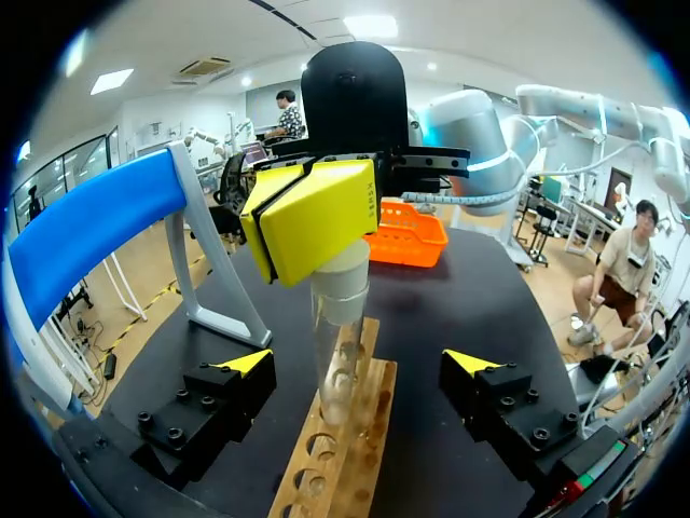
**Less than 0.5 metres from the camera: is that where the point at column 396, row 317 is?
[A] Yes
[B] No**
A

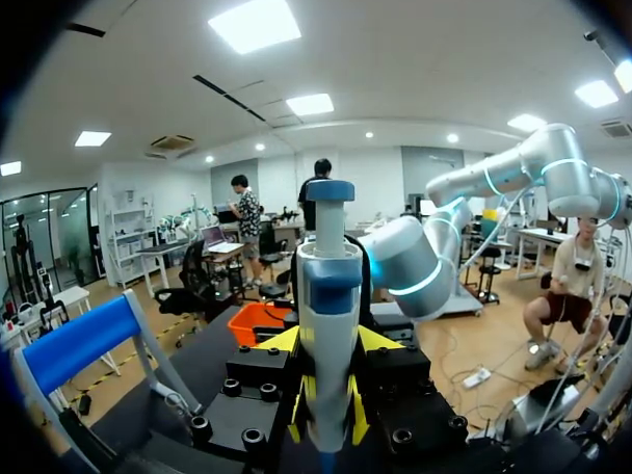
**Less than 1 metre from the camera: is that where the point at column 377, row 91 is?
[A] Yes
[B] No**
B

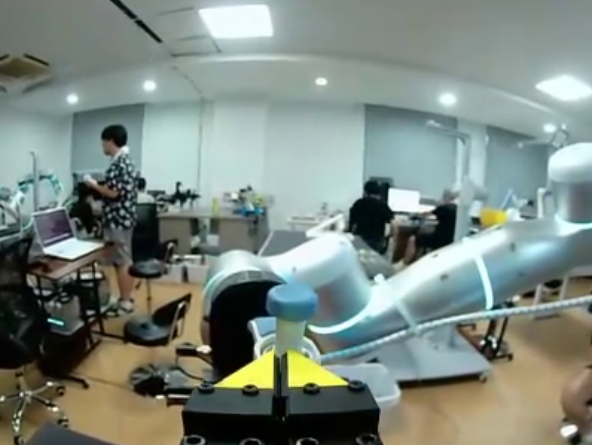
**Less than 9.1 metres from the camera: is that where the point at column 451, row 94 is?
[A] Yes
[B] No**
A

